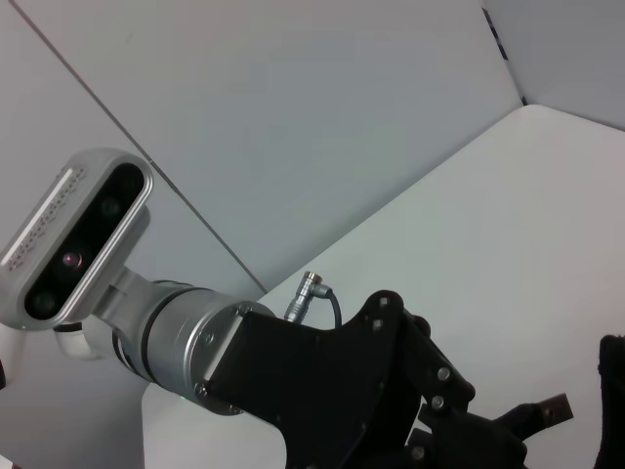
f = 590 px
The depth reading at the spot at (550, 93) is 0.697 m.
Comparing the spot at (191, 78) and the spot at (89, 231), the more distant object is the spot at (191, 78).
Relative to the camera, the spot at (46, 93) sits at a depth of 0.595 m.
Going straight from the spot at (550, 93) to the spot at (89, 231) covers 0.592 m.
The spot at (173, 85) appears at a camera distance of 0.628 m.
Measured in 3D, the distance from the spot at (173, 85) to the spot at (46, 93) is 0.123 m.
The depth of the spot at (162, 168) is 0.660 m.
